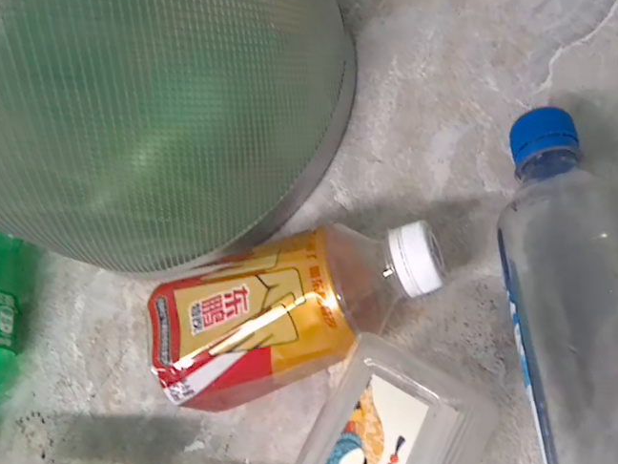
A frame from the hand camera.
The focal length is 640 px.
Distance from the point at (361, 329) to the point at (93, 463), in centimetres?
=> 17.7
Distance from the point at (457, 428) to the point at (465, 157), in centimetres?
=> 14.7
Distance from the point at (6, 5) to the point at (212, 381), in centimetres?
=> 15.4
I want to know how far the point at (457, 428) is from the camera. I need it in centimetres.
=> 22.8
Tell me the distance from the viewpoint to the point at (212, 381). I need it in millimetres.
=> 292
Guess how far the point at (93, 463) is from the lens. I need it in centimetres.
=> 36.7
